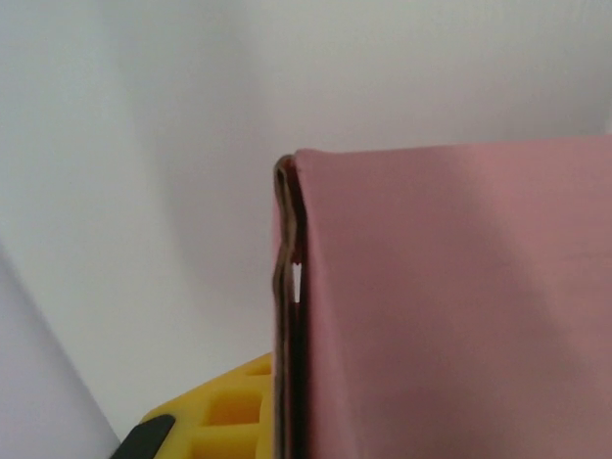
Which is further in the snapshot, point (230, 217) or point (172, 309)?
point (172, 309)

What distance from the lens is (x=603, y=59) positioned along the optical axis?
0.518ft

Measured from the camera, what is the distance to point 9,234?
1.234 ft

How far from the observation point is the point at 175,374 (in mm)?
394

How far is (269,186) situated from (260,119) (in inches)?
1.67

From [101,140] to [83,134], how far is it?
1.6 cm

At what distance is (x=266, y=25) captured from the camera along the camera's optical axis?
19.9cm

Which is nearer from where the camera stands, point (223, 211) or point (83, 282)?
point (223, 211)

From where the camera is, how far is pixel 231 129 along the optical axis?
0.771 feet

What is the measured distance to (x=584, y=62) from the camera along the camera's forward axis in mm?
161

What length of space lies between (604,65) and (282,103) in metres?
0.149

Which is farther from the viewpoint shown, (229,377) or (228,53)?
(228,53)

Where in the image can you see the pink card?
(453,307)

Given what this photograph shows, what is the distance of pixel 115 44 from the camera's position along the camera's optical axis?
0.234 m

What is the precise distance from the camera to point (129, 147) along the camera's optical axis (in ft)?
0.884

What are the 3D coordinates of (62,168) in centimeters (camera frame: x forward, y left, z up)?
(30.4, 19.6, 4.9)

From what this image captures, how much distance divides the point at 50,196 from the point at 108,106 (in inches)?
4.78

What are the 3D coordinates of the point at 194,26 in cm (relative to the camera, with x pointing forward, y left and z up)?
(21.2, 6.2, 11.3)
